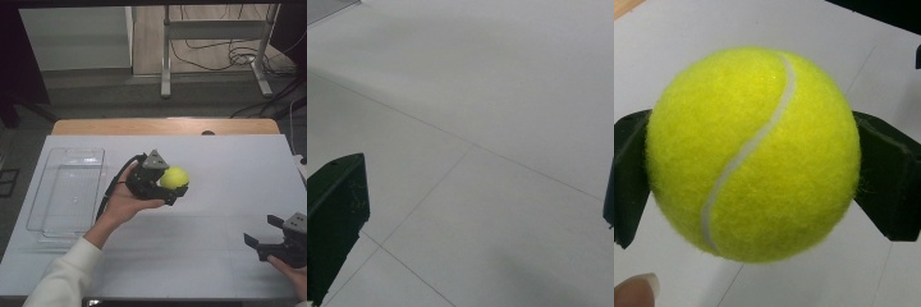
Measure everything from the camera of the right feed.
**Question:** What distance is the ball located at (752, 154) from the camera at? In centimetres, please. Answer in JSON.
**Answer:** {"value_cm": 7.3}

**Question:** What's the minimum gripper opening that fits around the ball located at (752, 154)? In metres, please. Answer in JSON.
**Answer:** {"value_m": 0.067}

